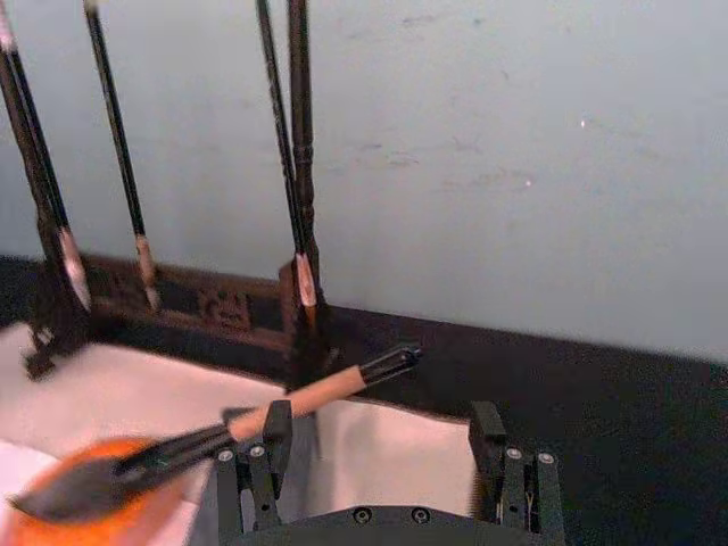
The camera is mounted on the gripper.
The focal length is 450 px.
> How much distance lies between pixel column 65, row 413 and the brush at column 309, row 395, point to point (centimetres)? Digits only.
25.4
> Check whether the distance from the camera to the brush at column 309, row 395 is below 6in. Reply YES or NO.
NO
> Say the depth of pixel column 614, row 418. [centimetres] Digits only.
34.7
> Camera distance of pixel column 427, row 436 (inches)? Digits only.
13.0
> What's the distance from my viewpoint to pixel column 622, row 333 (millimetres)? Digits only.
432
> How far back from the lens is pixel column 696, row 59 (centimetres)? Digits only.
32.8
